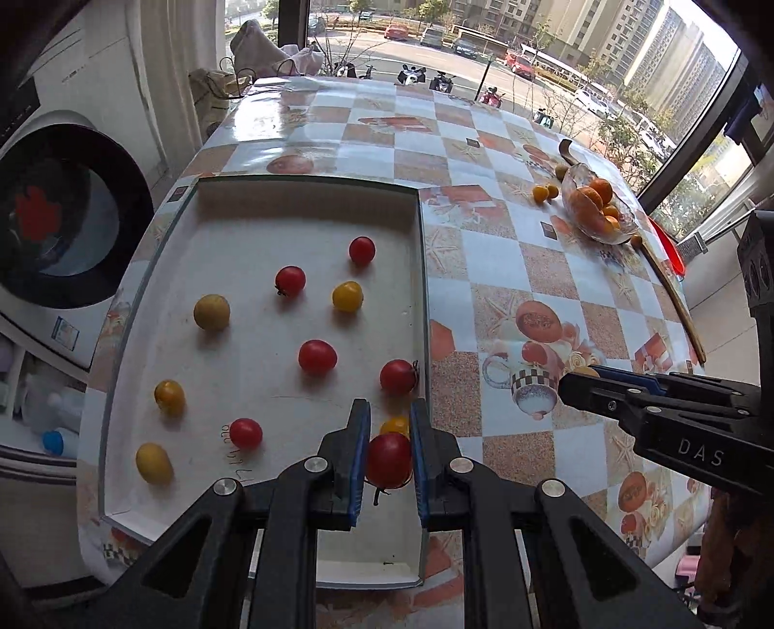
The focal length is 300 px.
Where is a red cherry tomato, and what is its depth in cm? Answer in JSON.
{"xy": [318, 357], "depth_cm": 17.7}
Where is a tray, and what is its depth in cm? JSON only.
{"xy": [237, 230], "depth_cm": 23.0}
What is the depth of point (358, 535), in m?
0.153
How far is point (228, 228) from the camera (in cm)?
23.0
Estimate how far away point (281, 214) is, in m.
0.244
